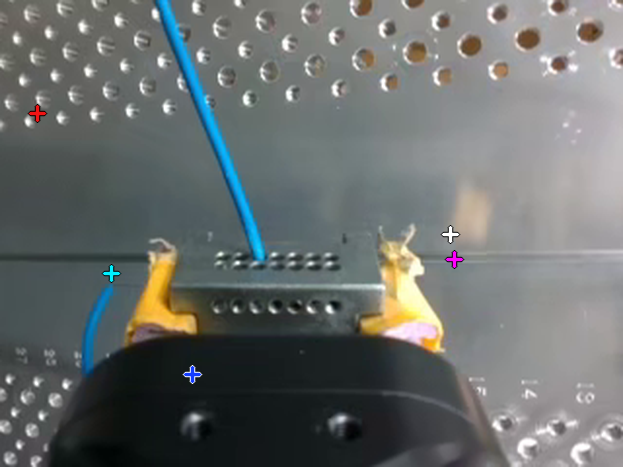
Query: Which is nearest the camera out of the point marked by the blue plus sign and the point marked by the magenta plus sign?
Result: The point marked by the blue plus sign.
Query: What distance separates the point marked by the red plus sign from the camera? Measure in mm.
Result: 283 mm.
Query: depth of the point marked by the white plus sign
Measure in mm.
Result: 237 mm.
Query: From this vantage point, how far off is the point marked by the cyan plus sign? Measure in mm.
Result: 287 mm.
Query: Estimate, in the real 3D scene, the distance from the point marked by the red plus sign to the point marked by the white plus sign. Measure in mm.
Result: 206 mm.
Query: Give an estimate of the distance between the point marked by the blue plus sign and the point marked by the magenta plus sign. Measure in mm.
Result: 175 mm.
